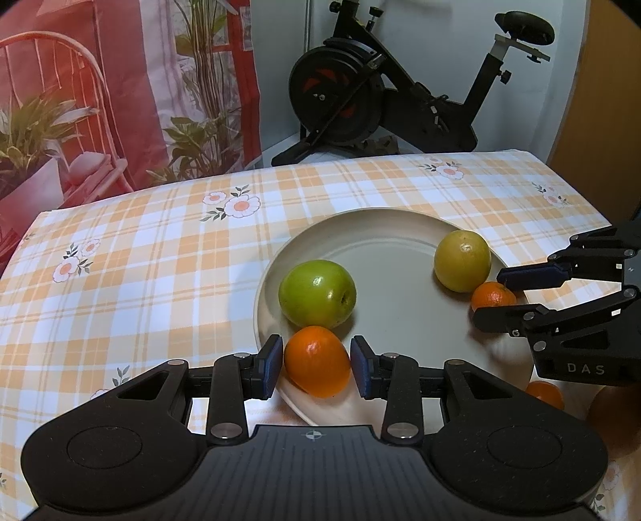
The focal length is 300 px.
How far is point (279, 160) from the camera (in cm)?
127.9
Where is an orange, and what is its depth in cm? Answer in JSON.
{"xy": [317, 360], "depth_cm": 15.4}
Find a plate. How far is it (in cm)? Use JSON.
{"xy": [404, 311], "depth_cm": 20.8}
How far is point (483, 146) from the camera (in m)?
1.12
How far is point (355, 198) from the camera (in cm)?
30.8
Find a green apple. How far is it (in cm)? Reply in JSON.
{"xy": [317, 293], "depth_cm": 17.2}
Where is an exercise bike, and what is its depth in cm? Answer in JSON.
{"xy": [341, 100], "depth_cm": 109.8}
